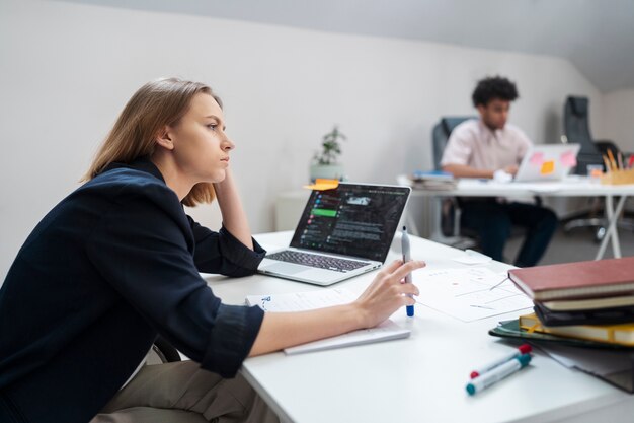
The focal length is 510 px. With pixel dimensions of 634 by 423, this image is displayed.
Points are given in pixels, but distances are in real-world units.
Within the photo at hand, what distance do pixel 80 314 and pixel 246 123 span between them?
2.83 m

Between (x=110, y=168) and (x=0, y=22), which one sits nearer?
(x=110, y=168)

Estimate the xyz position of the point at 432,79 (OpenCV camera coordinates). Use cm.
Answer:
(104, -118, 456)

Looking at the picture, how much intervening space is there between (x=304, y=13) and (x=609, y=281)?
3.29 metres

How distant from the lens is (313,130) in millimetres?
3918

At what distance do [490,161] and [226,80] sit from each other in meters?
1.91

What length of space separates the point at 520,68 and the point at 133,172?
5000 millimetres

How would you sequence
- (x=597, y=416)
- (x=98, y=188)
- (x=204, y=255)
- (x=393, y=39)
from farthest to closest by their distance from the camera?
1. (x=393, y=39)
2. (x=204, y=255)
3. (x=98, y=188)
4. (x=597, y=416)

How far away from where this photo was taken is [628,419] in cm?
74

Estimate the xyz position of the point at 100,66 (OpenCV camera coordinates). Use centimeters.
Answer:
(-128, -86, 300)

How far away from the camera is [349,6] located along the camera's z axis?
3.72 metres

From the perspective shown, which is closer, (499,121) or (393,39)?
(499,121)

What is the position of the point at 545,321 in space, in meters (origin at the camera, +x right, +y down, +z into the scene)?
(0.35, 0.17, 0.78)

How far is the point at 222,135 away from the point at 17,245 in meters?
2.21

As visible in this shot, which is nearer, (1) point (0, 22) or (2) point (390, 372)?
(2) point (390, 372)

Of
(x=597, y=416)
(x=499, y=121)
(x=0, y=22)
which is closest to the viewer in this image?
(x=597, y=416)

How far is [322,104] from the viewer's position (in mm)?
3943

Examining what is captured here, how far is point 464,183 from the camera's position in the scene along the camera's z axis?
10.0 feet

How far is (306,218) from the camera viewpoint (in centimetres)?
166

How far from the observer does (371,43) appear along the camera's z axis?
13.6 feet

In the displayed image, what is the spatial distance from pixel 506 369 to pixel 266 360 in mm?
378

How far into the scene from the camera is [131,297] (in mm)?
842

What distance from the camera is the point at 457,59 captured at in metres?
4.69
